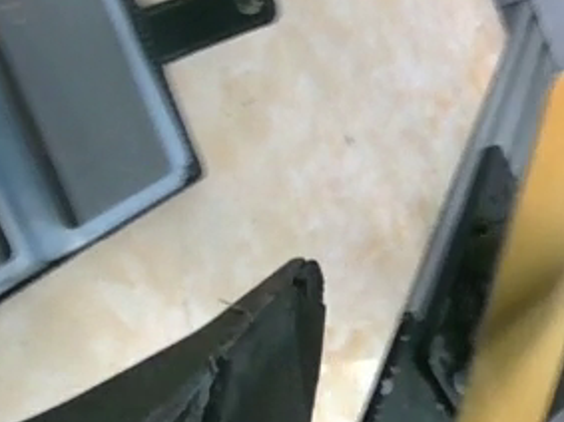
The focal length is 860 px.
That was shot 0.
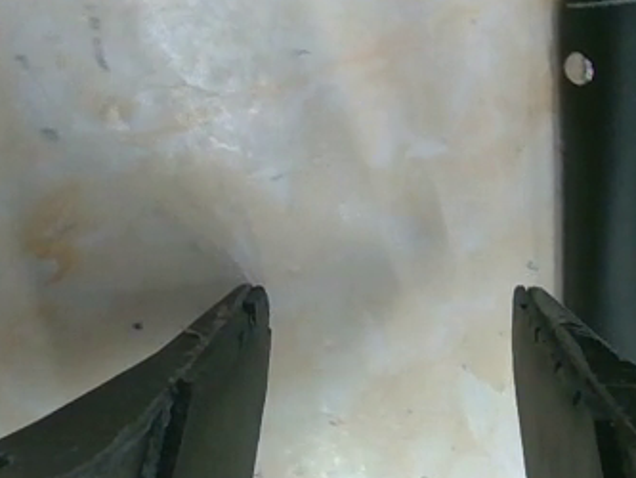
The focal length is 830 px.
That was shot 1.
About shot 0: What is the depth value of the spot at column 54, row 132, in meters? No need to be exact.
0.26

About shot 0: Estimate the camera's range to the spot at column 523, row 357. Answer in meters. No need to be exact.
0.14

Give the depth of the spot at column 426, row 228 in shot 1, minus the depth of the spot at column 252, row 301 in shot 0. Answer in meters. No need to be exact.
0.05

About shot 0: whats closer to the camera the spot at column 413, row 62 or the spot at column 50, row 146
spot at column 50, row 146

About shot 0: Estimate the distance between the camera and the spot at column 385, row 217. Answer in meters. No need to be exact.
0.44

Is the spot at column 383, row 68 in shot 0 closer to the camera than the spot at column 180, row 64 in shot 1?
nope

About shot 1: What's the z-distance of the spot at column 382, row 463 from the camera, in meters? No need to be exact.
0.18

